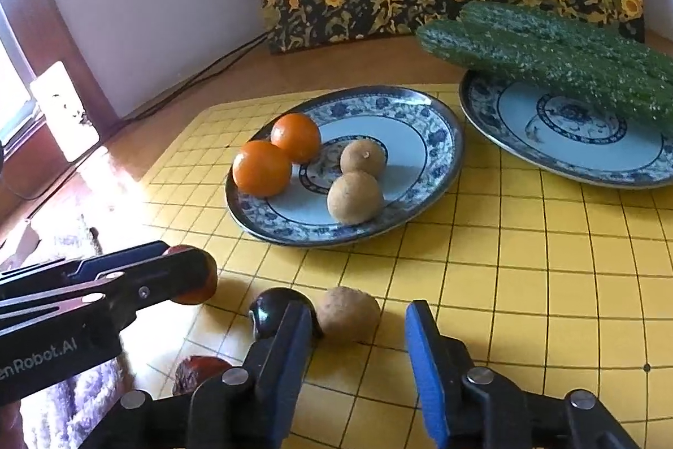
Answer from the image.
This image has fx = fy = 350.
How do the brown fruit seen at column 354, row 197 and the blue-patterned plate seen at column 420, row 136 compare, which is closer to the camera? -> The closer one is the brown fruit.
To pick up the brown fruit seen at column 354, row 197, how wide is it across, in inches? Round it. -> Just about 1 inch.
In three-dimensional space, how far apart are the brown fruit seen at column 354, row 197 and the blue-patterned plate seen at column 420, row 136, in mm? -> 78 millimetres
